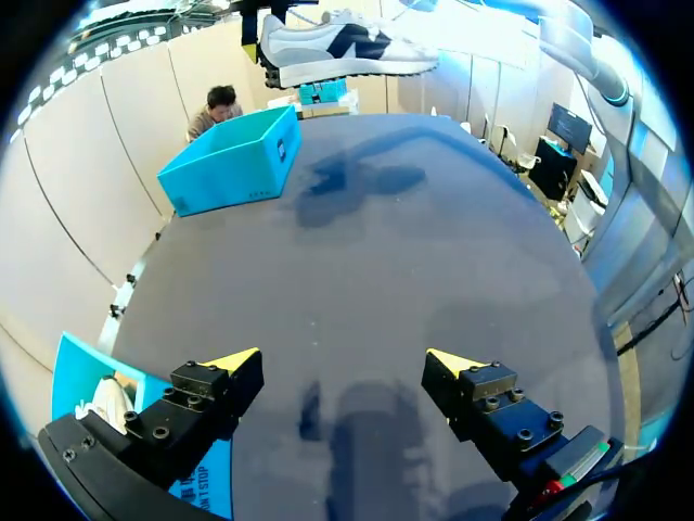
Is the point at (152, 314) nearer the camera than the point at (382, 137) is? Answer: yes
Depth ordering question: the point at (168, 214) in front of the point at (243, 182) relative to the camera? Answer: no
Tell me the distance from the camera to the point at (228, 343). Report lengths in centimeters. Answer: 27.1
Between the point at (185, 205) and the point at (420, 354), which is further from where the shot was taken? Answer: point at (185, 205)
What distance is there between the point at (228, 343) and the point at (420, 354) in centimeters? Answer: 24.8
Quick check: how far is the point at (382, 137) from the point at (243, 182) in centimeters? Answer: 47.3
